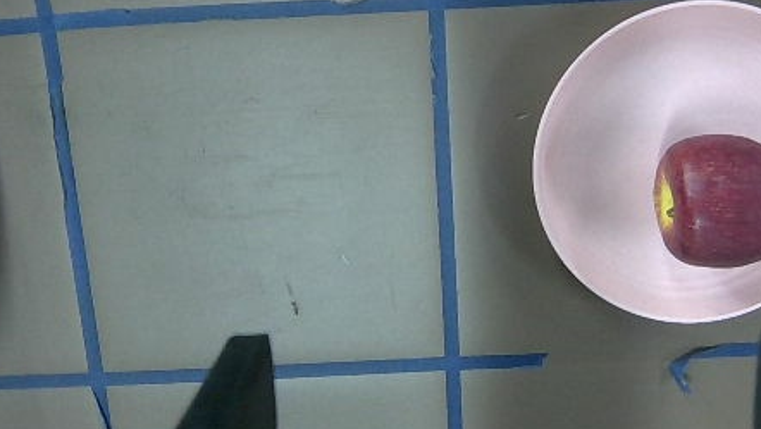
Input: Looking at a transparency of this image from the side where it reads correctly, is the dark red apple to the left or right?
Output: right
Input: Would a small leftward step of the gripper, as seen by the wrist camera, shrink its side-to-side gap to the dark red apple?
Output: no
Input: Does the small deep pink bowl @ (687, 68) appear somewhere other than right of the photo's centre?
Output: no
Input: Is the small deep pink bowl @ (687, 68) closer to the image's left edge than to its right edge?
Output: no
